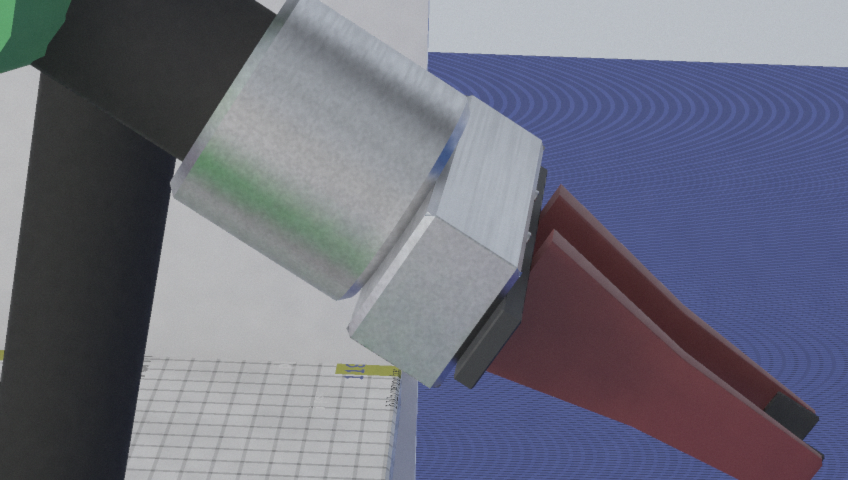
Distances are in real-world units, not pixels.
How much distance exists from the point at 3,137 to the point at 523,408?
1.834 meters

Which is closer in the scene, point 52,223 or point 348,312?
point 52,223

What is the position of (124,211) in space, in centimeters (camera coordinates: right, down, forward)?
(-9.9, -0.9, 70.5)

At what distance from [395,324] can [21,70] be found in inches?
30.98

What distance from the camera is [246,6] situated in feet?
1.896

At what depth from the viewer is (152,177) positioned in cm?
70.6

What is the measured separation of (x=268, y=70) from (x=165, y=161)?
0.515 ft

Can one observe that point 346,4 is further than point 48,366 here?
Yes

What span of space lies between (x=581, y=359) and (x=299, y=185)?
0.092 meters

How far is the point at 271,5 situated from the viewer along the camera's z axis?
4.181 ft

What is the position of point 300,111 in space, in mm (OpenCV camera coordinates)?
(-32, -34, 560)

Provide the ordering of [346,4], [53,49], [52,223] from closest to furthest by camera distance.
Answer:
1. [53,49]
2. [52,223]
3. [346,4]

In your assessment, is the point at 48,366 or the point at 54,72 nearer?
the point at 54,72

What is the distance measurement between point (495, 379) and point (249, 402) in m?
1.897

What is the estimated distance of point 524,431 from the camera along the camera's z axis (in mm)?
2995

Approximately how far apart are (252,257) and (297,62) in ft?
2.529

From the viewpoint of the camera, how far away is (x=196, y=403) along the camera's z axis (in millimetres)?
1283

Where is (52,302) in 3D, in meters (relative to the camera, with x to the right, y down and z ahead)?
(-0.125, 0.021, 0.718)

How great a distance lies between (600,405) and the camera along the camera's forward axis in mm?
590

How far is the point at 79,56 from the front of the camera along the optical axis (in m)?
0.568

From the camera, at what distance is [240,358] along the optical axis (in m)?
1.350

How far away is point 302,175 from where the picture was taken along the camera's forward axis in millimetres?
562

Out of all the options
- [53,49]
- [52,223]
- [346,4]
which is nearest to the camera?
[53,49]
